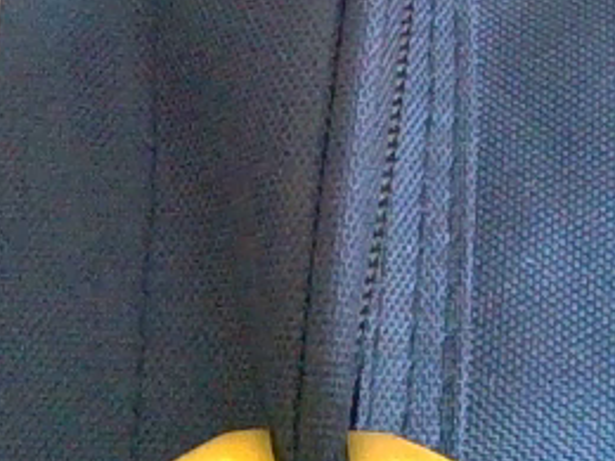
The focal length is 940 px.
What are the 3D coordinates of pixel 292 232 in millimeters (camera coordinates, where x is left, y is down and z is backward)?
(2, 0, -98)

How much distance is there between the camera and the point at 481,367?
4.34 inches

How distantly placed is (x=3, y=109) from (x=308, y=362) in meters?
0.058

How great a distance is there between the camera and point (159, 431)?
0.111 metres

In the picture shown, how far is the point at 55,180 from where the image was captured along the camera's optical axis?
120mm

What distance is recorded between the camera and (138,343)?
0.114 metres

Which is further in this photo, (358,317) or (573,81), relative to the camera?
(573,81)

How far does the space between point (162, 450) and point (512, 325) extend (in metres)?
0.044

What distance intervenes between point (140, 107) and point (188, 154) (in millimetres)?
12

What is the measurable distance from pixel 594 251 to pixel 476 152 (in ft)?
0.066

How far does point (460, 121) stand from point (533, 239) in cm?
1.8

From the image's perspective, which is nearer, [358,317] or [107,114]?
[358,317]

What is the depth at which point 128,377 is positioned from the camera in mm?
113

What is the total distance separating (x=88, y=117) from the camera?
12.1cm

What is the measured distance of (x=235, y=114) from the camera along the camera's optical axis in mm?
107

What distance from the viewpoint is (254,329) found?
0.333 ft

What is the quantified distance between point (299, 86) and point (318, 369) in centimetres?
3.1

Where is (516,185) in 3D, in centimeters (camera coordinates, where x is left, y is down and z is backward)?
(-2.7, -0.6, -11.9)

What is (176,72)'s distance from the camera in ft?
0.382

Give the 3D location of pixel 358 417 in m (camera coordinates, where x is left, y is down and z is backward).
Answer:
(-0.005, 0.018, -0.093)
